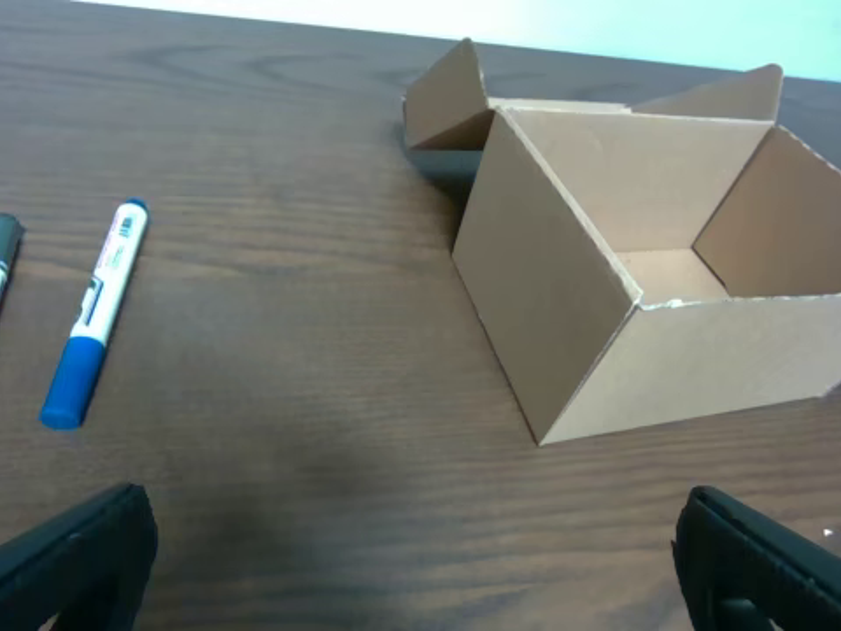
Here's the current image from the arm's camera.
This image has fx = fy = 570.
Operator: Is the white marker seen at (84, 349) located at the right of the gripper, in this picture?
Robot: No
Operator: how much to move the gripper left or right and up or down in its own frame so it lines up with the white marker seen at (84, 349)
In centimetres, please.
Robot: 13.9 cm to the left / 4.7 cm down
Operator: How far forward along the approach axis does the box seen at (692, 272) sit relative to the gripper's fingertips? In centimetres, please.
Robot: About 29.1 cm
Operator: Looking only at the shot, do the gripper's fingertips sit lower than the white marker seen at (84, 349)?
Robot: Yes
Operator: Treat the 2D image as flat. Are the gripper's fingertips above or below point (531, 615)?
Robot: Above
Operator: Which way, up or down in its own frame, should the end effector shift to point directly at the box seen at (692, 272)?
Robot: Down
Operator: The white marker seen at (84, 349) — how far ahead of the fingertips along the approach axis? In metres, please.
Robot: About 0.140 m
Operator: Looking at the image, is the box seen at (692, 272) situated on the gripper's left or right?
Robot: Right
